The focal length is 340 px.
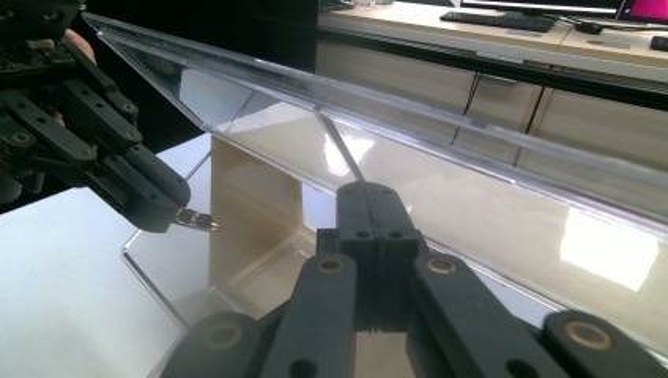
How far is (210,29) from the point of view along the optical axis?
1305 mm

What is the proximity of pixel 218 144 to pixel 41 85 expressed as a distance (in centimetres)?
9.0

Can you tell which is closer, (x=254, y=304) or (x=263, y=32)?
(x=254, y=304)

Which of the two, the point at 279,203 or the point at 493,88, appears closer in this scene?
the point at 279,203

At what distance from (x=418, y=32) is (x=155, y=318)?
4.995 ft

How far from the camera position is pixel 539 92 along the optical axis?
1336 mm

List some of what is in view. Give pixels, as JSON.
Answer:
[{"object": "tilted lid", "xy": [441, 134]}]

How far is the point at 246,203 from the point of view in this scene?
0.830ft

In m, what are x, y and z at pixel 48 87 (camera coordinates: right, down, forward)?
(-0.147, -0.052, 0.175)

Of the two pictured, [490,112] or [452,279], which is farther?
[490,112]

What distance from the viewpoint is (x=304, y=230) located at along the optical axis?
12.03 inches

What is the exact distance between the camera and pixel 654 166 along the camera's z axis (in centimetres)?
123.5

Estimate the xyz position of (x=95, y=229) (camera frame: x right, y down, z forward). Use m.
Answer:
(-0.352, 0.060, 0.503)

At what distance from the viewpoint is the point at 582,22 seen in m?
1.471

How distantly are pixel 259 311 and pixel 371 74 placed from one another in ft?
5.440

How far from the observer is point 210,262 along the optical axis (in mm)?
250

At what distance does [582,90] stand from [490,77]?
0.551 m

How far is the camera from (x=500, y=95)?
4.691 feet
